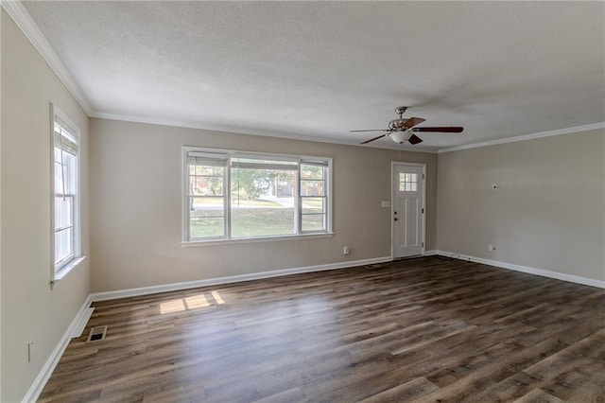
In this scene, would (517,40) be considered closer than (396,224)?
Yes

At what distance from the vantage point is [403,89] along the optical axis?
3.06 m

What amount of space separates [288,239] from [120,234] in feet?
8.43

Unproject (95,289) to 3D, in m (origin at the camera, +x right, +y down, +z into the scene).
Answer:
(-2.75, 1.16, 3.93)

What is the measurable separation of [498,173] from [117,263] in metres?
6.76

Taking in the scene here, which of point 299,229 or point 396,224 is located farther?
point 396,224

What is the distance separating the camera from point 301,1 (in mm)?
1700

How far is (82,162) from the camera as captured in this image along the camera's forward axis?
3537 millimetres

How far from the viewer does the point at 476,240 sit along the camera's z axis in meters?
6.20

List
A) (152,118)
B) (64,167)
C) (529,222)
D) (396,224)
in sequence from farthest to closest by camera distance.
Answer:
1. (396,224)
2. (529,222)
3. (152,118)
4. (64,167)

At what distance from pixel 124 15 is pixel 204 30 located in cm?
48

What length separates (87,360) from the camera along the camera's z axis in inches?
98.9

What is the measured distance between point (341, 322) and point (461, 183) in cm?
474

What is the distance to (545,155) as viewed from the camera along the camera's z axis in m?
5.13

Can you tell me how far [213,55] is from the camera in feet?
7.73

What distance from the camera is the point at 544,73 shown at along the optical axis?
2.66 m

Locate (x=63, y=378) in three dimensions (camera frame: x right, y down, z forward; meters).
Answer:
(-1.83, 1.36, 2.27)

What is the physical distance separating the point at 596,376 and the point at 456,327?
1080mm

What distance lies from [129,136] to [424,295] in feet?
15.4

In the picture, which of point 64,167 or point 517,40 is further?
point 64,167

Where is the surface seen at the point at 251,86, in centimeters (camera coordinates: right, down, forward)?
(-52, -117, 302)

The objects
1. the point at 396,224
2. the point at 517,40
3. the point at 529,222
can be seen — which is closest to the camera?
the point at 517,40

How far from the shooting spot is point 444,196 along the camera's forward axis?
22.5ft
